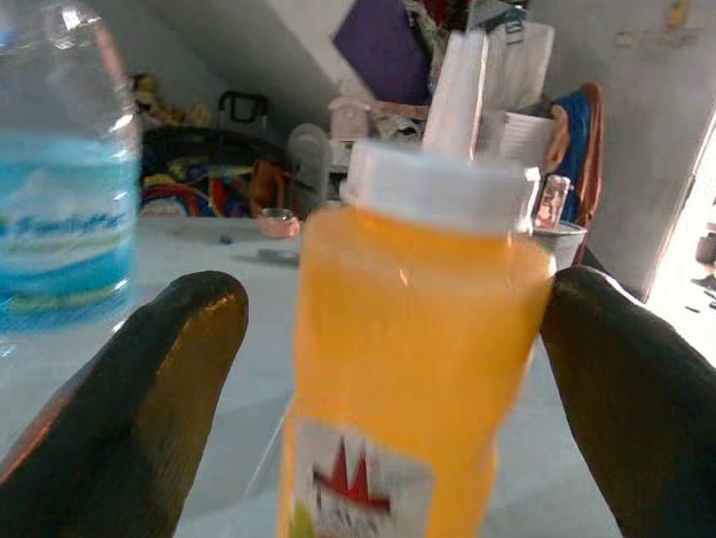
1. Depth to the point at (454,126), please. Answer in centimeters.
8 cm
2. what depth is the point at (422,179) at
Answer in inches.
3 in
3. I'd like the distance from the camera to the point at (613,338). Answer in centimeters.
7 cm
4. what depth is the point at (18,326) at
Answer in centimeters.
13 cm
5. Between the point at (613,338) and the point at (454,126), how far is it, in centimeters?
4 cm
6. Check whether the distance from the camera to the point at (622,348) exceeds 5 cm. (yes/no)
yes
